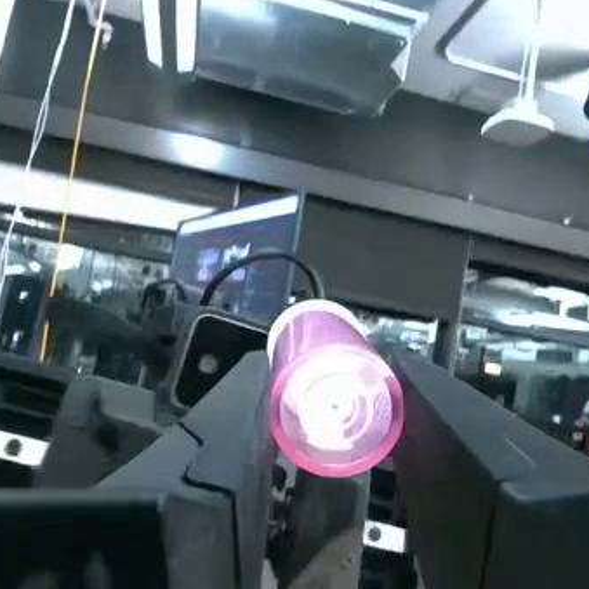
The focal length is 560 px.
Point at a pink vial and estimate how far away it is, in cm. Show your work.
Pixel: (336, 395)
Opposite edges: (270, 391), (398, 385)
Size in pixels = sqrt((398 - 270)^2 + (391 - 385)^2) = 128 px
Real size ≈ 2.0 cm
Distance from the camera = focal length * real size / size in pixels = 560 * 2.0 / 128 = 8.8 cm
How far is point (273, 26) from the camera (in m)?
2.619
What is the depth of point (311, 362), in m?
0.090
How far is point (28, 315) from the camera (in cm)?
330.1
